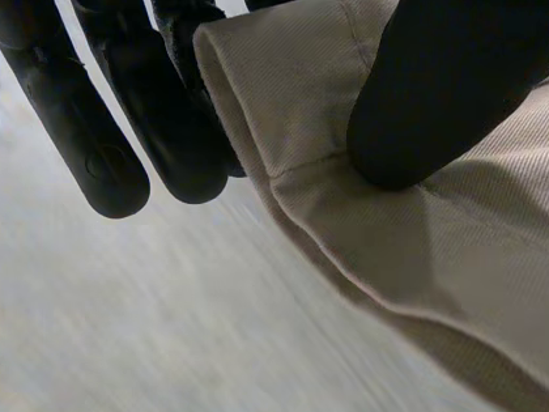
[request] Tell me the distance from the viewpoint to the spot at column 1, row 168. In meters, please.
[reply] 0.588
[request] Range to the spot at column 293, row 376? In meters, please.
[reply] 0.550
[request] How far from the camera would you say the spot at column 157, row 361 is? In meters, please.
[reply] 0.536
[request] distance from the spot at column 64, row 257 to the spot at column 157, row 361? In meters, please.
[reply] 0.156
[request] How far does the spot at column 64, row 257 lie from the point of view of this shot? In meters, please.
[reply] 0.561
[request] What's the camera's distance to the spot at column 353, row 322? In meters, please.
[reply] 0.580
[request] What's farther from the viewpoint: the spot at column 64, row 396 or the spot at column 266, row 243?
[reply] spot at column 266, row 243
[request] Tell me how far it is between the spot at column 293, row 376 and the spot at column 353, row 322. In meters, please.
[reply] 0.091
